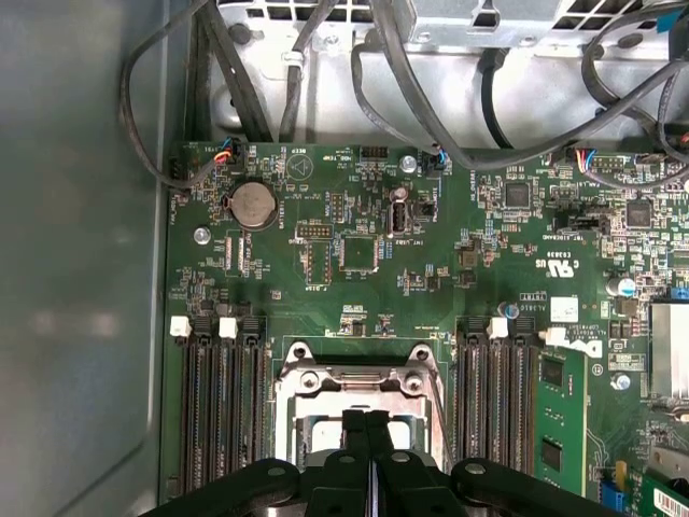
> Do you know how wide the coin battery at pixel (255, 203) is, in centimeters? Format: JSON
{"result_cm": 2.0}
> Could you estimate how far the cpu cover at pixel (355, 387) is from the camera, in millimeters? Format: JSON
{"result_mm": 190}
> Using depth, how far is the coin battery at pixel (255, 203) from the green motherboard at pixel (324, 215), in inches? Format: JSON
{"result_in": 1.2}
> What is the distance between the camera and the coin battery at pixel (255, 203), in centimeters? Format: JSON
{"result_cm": 19.2}
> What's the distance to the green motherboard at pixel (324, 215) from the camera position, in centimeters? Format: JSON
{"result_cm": 19.8}
